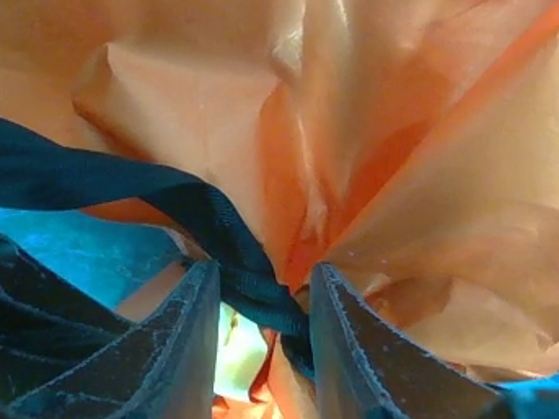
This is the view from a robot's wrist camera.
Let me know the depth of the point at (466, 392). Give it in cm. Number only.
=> 7.7
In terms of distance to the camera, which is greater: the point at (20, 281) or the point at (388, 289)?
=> point at (388, 289)
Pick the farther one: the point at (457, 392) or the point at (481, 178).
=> point at (481, 178)
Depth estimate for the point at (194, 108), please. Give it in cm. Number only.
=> 14.7
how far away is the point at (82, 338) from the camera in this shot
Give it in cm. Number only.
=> 12.5
